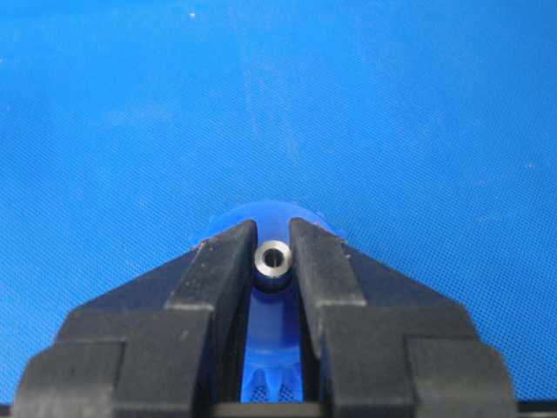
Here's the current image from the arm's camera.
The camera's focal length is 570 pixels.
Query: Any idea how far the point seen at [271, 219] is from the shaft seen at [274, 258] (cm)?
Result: 2.8
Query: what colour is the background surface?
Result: blue
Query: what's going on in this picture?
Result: two dark gripper fingers are positioned around a small silvery hollow cylinder, with a rounded blue piece behind it on a blue textured surface.
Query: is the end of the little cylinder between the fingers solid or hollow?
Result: hollow
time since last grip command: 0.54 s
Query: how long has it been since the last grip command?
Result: 0.54 s
